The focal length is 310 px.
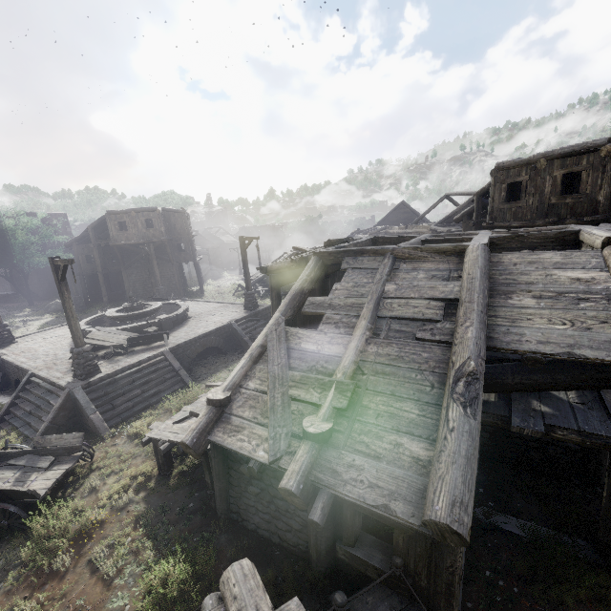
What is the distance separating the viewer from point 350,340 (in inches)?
267

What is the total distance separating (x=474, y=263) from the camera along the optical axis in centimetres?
677

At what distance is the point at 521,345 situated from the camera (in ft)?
17.5

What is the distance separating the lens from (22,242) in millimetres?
33562

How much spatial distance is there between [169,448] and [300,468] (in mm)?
4729

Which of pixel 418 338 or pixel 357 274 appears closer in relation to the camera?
pixel 418 338

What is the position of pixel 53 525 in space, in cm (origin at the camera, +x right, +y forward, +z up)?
(-625, 759, -547)

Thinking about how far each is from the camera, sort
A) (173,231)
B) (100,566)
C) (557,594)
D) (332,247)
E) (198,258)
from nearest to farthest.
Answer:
(557,594), (100,566), (332,247), (173,231), (198,258)

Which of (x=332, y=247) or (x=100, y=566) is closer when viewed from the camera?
(x=100, y=566)

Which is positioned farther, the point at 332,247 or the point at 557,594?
the point at 332,247

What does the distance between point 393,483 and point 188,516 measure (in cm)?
573

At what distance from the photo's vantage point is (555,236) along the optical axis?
8477 mm

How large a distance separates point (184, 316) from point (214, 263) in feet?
128

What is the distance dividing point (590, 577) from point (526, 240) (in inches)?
302

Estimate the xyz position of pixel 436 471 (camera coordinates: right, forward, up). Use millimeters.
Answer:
(1779, 4141, -2245)

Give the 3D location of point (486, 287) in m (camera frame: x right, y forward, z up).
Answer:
(3.75, 6.33, 0.37)

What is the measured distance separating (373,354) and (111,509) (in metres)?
7.88

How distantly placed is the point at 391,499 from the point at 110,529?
23.5ft

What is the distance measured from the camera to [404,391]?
546 centimetres

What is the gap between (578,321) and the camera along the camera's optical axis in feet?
17.6

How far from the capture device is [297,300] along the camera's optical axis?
8.70 metres

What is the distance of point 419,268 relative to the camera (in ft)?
25.5

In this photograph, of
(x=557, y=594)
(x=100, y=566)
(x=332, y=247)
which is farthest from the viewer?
(x=332, y=247)
